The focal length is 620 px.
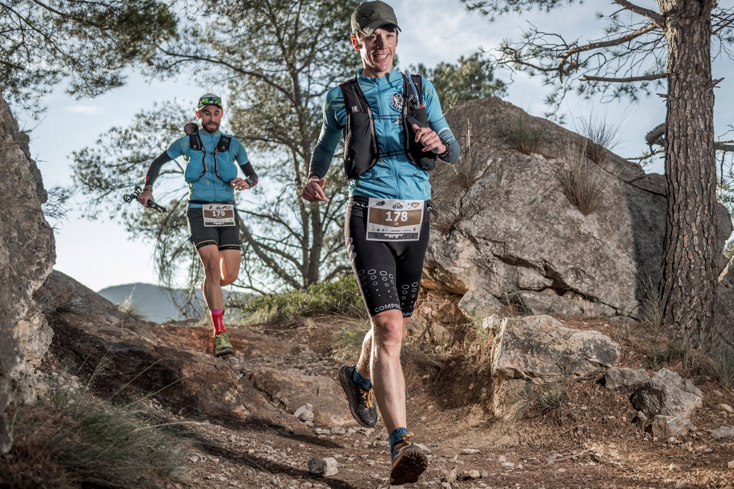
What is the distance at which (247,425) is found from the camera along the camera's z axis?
4795mm

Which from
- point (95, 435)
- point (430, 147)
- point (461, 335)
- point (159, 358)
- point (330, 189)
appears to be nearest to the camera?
point (95, 435)

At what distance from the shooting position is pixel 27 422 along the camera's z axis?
267 cm

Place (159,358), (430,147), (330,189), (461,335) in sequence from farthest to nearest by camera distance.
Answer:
(330,189), (461,335), (159,358), (430,147)

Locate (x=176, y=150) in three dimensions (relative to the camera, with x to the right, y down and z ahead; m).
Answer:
(-1.98, -0.97, 6.43)

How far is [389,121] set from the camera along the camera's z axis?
361 cm

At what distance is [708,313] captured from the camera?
5.90 m

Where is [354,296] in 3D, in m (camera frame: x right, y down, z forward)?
(-0.18, 0.76, 8.96)

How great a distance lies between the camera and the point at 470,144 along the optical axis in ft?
22.4

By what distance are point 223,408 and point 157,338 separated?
1661 millimetres

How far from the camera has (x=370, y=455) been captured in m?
4.47

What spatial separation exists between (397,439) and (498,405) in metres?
2.11

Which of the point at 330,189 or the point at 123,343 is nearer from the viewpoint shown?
the point at 123,343

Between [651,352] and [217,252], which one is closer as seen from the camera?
[651,352]

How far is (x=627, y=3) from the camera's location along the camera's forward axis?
262 inches

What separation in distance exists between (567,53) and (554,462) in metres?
4.95

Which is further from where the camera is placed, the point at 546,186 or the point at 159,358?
the point at 546,186

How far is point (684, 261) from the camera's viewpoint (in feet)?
19.4

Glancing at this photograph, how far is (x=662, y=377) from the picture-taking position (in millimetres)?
4655

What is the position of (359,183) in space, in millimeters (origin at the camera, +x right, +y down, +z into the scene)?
(-43, -355, 3589)

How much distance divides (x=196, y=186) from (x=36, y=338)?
2.83 metres

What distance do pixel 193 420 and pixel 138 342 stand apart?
3.76ft

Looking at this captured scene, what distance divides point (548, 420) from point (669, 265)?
7.41 ft
